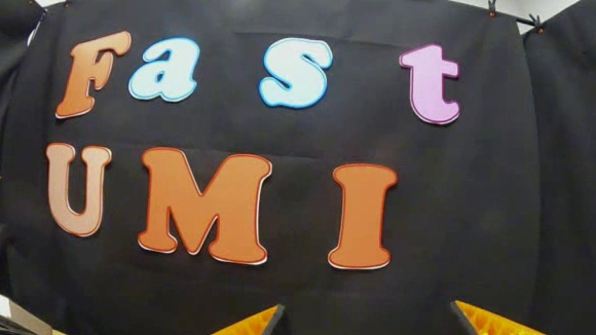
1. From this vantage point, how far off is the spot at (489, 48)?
35.6 in.
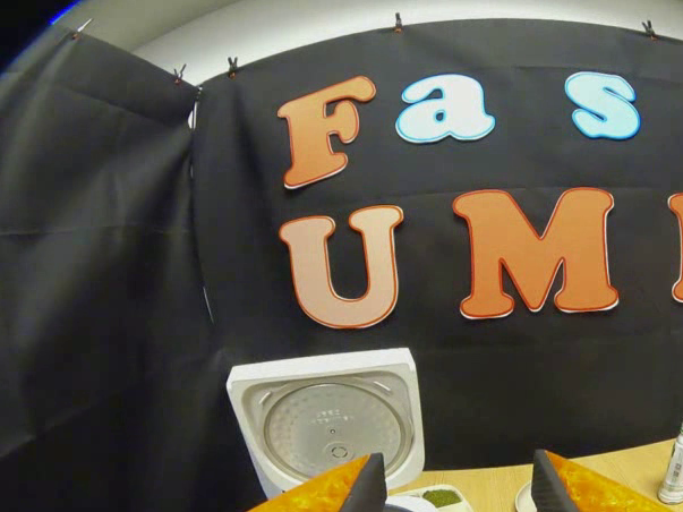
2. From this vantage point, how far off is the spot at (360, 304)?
33.2 in.
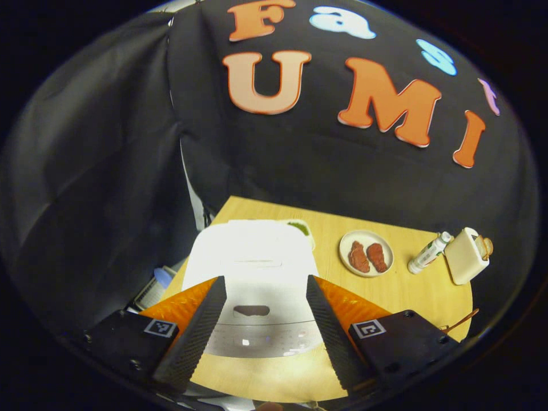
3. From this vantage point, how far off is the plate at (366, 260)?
19.3 in.
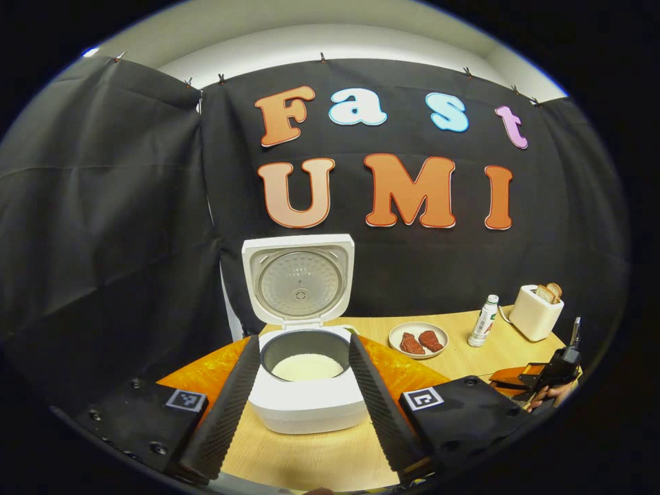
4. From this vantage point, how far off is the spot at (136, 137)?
17.8 in.
